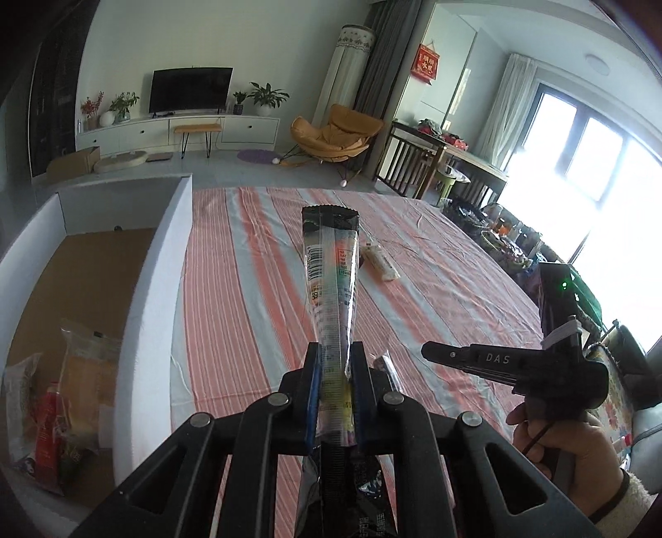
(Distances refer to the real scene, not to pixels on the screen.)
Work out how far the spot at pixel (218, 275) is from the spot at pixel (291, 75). It comes to 2857 mm.
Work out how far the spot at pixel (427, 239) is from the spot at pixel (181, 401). It comes to 621 mm.
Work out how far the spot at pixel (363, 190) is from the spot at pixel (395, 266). It comes to 1901 mm.
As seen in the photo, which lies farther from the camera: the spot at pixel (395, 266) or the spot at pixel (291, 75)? I'd go with the spot at pixel (291, 75).
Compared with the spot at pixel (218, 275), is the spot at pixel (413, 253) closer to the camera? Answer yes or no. no
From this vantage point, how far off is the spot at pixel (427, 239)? It's about 621 mm away.
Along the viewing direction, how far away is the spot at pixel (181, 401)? Estimated at 205 mm.
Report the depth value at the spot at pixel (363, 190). It's about 2194 mm away.
